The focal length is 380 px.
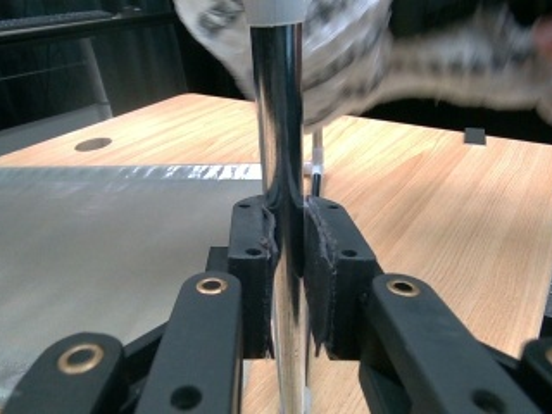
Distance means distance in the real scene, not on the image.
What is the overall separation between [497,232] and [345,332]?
0.260 m

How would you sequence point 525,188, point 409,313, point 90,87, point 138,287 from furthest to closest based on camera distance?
point 90,87 → point 525,188 → point 138,287 → point 409,313

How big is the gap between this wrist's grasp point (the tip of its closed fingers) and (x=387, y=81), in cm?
14.4

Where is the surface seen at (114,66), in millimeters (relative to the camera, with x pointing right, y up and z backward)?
(-850, 741, -1910)

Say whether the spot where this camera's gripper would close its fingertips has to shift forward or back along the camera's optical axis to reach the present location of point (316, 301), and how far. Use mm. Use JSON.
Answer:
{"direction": "back", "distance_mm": 28}

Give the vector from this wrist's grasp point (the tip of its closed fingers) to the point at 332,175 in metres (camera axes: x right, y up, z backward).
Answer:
(0.055, 0.040, -0.271)

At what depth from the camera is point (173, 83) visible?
2192 millimetres

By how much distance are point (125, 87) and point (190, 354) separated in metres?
2.238

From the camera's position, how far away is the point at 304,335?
105 millimetres

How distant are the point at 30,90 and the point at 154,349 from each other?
6.150 feet

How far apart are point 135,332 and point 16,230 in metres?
0.193

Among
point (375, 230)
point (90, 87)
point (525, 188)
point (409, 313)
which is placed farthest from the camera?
point (90, 87)

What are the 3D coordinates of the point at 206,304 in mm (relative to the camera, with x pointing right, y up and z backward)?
(-12, -17, -64)

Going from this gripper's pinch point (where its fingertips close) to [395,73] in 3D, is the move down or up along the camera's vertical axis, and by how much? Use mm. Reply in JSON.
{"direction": "up", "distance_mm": 82}

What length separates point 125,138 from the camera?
1.696 feet

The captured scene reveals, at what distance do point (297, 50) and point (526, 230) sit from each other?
280 mm

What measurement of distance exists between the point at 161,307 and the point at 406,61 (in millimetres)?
206

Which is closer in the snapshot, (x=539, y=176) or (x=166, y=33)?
(x=539, y=176)

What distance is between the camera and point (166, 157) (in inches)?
17.58

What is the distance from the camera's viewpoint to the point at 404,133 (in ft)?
1.548

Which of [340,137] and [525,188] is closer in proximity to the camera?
[525,188]

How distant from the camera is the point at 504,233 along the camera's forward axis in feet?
0.942

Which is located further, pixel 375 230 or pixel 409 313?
pixel 375 230

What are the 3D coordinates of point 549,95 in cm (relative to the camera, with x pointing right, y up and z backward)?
(15.4, 6.3, -22.1)

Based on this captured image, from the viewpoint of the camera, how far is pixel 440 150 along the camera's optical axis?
0.422m

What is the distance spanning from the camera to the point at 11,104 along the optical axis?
150.9cm

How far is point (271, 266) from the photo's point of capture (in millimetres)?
82
